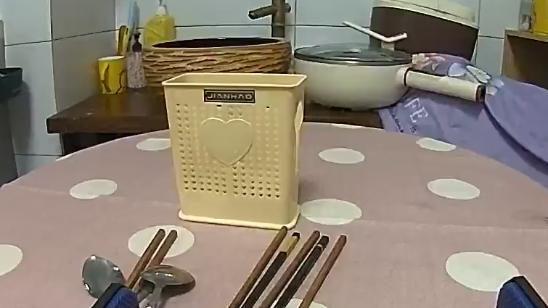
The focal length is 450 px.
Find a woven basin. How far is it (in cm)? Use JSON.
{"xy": [193, 55], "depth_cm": 93.4}
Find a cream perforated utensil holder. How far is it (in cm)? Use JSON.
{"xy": [233, 124], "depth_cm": 43.4}
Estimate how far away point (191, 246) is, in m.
0.429
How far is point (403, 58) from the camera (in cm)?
100.2
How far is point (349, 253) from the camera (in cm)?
42.4
